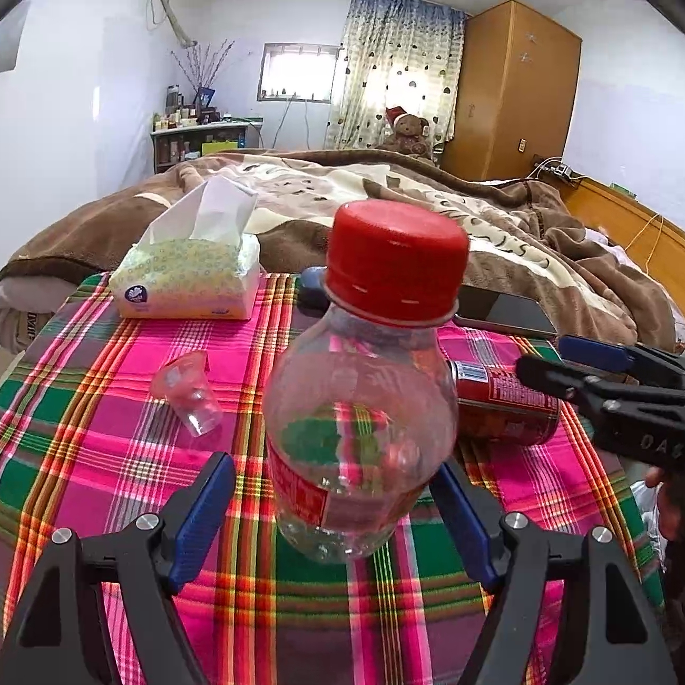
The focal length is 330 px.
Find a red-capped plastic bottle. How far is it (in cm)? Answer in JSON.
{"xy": [360, 410], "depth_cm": 7.3}
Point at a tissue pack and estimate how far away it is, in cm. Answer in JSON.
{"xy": [193, 265], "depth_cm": 25.0}
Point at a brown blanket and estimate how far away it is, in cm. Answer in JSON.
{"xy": [529, 248], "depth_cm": 65.6}
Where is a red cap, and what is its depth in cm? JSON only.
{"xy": [395, 257], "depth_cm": 5.3}
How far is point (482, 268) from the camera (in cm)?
53.3
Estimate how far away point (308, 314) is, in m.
0.298
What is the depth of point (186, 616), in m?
0.112
